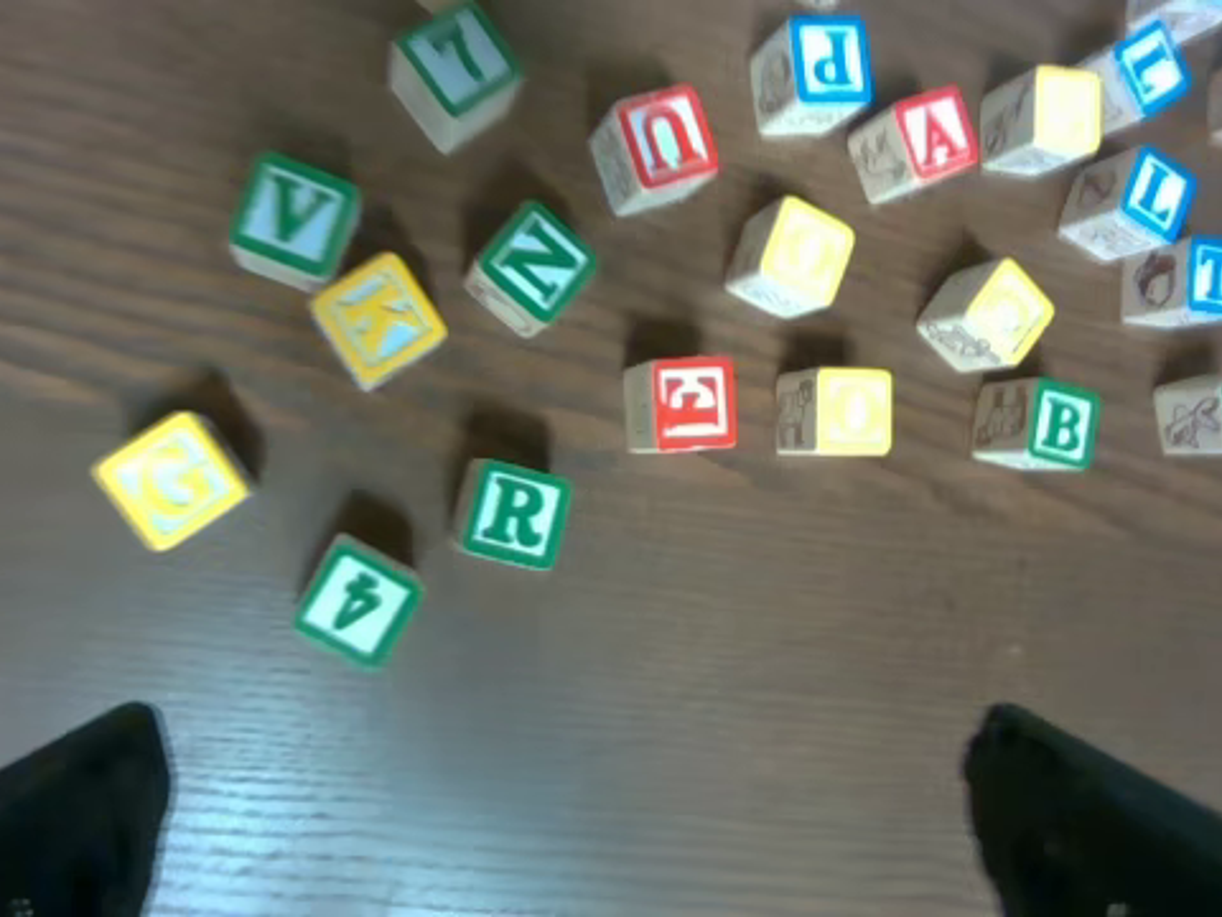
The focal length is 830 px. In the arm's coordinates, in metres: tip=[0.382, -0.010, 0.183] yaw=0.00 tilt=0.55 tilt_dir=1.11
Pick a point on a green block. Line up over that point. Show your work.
Green block: pixel (365, 589)
Going straight down, the gripper lands at: (415, 587)
Gap right in the picture ≈ -0.015 m
Gap up in the picture ≈ 0.000 m
Picture right, in the arm's axes = (cos(yaw), sin(yaw)) = (cos(0.00), sin(0.00)) = (1.000, 0.000)
Picture up, in the arm's axes = (-sin(yaw), cos(yaw)) = (0.000, 1.000)
Move = gap right × picture right + gap up × picture up = -0.015 × (1.000, 0.000) + 0.000 × (0.000, 1.000) = (-0.015, 0.000) m
Goal = tip + move = (0.382, -0.010) + (-0.015, 0.000) = (0.367, -0.010) m
Distance to move = √((-0.015)² + 0.000²) = 0.015 m
Lined up before the move (within 0.02 m)? 0.015 < 0.02, so yes
